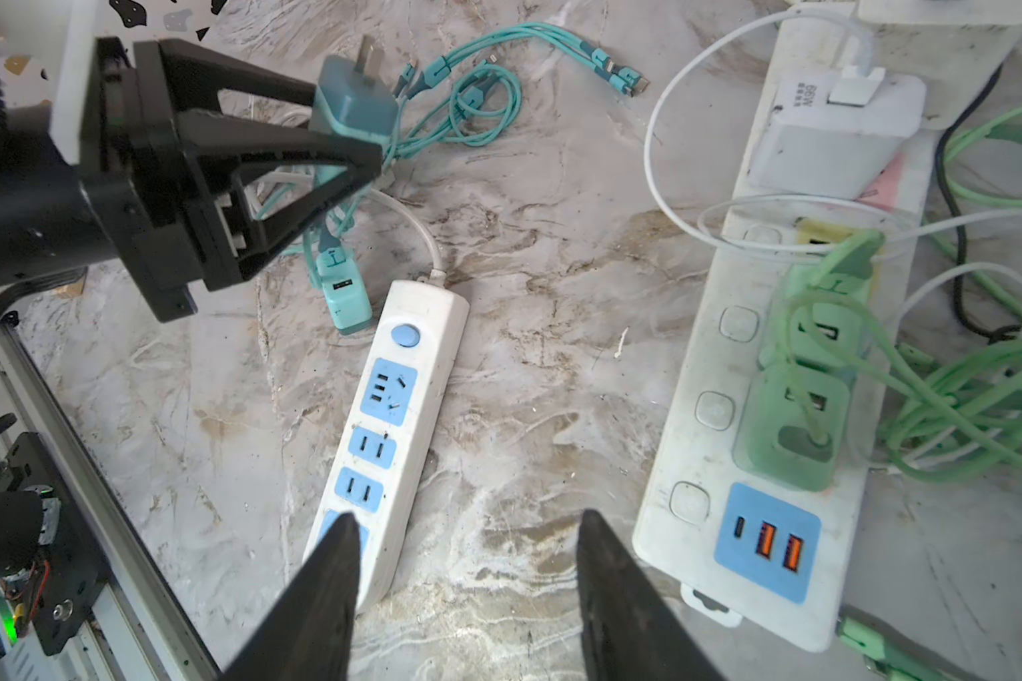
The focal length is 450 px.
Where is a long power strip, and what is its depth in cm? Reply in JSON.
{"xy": [377, 467], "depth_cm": 27.2}
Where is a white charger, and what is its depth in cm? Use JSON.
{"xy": [826, 145], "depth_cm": 19.2}
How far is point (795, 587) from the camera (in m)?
0.183
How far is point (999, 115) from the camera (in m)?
0.231
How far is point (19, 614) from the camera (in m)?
0.373
